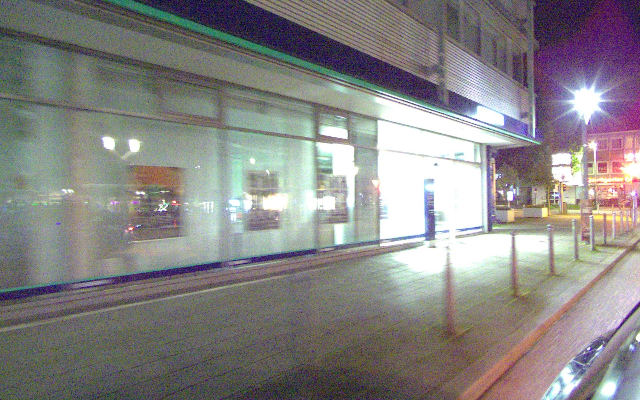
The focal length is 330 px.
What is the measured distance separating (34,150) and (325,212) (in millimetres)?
5663

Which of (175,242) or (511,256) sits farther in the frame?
(511,256)

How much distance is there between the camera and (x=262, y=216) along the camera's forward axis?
684 centimetres

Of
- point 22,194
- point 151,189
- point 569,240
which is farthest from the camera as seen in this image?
point 569,240

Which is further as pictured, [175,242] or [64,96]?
[175,242]

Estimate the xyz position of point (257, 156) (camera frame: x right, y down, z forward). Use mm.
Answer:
(-1241, -814, 7032)

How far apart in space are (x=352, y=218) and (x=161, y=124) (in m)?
5.44

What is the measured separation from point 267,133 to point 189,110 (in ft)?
5.02

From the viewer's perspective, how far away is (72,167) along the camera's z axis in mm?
4343

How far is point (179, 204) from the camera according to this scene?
572cm

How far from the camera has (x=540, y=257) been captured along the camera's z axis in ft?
24.7

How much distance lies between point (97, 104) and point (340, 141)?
473 centimetres

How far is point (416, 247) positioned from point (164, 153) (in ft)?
22.6

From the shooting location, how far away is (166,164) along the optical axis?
5.61 metres

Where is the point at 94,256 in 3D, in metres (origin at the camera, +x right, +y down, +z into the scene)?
(-3.07, 0.81, 4.59)

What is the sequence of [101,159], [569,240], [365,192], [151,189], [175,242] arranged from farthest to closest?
1. [569,240]
2. [365,192]
3. [175,242]
4. [151,189]
5. [101,159]

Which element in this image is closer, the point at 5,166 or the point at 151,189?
the point at 5,166

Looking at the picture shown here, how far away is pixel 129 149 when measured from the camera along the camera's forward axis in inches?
212

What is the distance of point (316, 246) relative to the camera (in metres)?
7.22

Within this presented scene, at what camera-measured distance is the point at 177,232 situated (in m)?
5.69

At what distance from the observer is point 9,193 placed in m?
4.34

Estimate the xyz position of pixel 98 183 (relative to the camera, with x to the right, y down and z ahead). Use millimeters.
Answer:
(-3007, -172, 4586)

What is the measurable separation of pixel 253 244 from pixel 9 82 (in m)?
4.46
